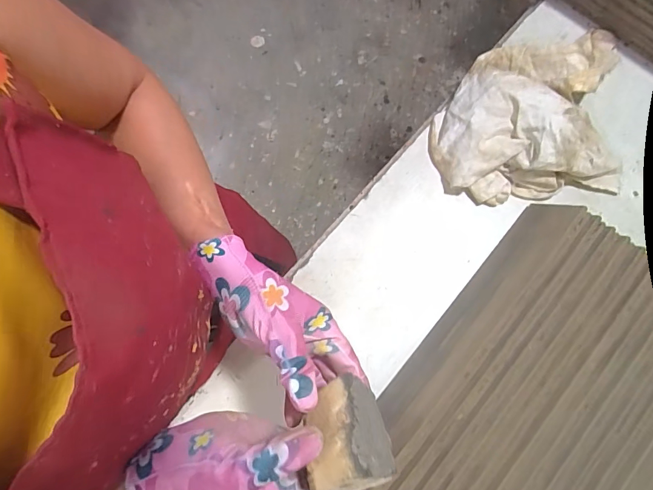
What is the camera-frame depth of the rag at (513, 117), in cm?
48.8
